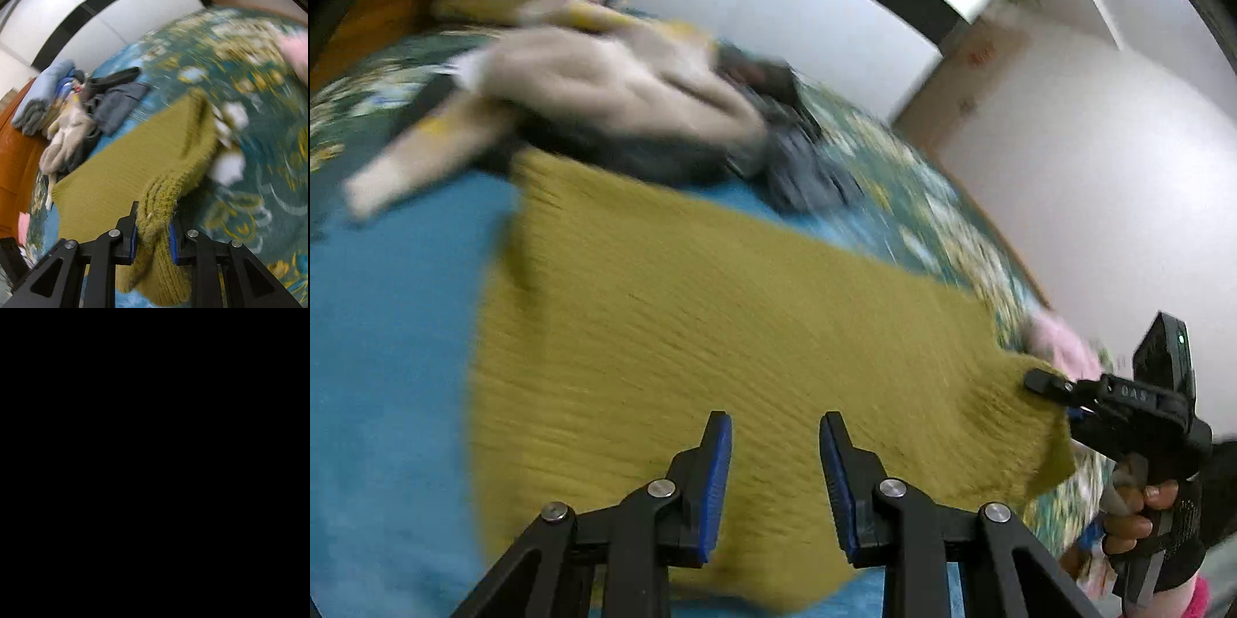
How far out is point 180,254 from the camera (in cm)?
5.8

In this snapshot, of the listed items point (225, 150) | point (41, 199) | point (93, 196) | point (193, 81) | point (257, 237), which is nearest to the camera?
point (257, 237)

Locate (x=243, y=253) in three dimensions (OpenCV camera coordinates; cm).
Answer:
(4.5, 4.7, 4.9)

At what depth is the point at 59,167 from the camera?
1.413ft

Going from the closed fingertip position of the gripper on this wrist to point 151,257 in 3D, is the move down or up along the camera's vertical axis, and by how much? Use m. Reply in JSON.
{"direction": "down", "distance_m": 0.020}

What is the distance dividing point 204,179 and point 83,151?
0.365 meters

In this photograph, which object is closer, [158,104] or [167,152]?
[167,152]

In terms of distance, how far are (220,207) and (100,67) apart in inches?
63.96

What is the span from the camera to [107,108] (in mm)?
387

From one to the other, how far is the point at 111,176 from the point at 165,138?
4.43 inches

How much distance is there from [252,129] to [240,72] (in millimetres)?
152

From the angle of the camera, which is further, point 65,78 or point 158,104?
point 65,78

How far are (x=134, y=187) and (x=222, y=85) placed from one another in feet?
0.793

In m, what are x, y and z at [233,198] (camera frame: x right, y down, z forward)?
(0.092, 0.049, 0.146)

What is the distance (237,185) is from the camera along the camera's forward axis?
0.150 meters

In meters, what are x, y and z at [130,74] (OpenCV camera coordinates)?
(-0.083, -0.289, 0.470)

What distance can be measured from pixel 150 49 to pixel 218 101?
63.3cm

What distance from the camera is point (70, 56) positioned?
1.316 meters

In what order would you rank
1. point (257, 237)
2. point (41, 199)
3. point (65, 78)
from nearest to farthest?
point (257, 237) → point (41, 199) → point (65, 78)

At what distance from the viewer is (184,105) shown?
18.2 cm

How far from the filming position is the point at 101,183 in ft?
0.806

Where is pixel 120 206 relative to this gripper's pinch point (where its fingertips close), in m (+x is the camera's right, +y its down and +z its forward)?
(-0.047, 0.029, 0.075)

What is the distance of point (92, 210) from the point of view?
235 millimetres

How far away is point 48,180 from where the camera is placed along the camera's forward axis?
50.2 centimetres

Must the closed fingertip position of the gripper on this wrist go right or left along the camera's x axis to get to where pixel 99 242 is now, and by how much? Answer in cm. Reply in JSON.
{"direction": "left", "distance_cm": 2.6}

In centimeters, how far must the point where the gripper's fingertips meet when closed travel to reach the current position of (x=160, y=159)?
7.4

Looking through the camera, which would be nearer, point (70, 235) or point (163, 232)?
point (163, 232)
